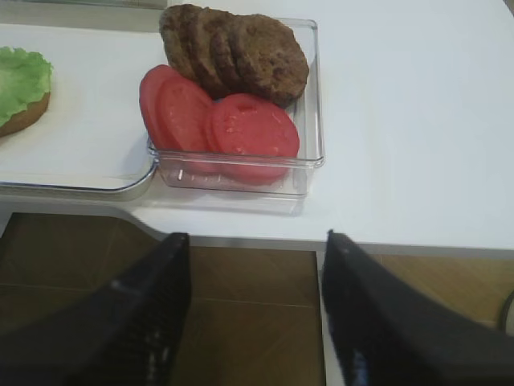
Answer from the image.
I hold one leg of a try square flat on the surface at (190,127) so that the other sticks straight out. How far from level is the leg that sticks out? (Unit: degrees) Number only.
43
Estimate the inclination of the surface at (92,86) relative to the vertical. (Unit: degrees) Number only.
90
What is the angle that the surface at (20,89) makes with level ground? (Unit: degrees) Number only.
5
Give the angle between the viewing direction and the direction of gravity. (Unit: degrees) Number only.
35
